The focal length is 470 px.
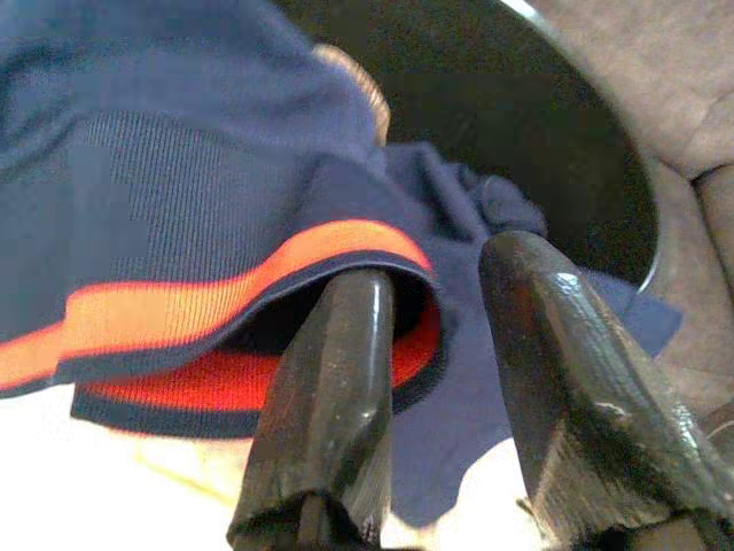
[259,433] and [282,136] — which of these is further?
[282,136]

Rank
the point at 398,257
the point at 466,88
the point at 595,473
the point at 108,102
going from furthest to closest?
the point at 466,88
the point at 108,102
the point at 398,257
the point at 595,473

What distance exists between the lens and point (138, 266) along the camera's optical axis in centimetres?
9.6

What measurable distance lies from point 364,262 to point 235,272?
0.103 feet

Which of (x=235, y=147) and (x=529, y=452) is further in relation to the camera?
(x=235, y=147)

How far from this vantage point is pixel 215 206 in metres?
0.105

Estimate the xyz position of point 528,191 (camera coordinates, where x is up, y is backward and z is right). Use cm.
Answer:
(6.2, -36.8, 12.6)

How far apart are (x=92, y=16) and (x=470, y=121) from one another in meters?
0.298

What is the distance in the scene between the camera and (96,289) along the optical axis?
0.311 ft

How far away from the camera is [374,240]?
91 mm

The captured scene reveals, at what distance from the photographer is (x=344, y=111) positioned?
14.8 cm

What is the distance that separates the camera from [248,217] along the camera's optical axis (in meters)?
0.106

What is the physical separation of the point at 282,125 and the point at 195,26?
0.038 metres

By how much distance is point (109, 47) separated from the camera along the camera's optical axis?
0.123m

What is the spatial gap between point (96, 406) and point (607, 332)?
0.295 feet

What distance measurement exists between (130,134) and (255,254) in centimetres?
4.3

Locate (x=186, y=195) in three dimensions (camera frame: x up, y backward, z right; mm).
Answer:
(17, -105, -41)

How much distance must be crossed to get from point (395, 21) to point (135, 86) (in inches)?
10.34

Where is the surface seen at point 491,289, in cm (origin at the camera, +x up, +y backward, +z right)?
(-0.4, -8.9, 2.4)

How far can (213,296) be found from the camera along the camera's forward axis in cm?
9.5

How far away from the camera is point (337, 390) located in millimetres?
60

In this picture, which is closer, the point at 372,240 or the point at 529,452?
the point at 529,452

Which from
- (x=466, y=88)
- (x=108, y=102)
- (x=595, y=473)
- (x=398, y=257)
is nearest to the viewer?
(x=595, y=473)
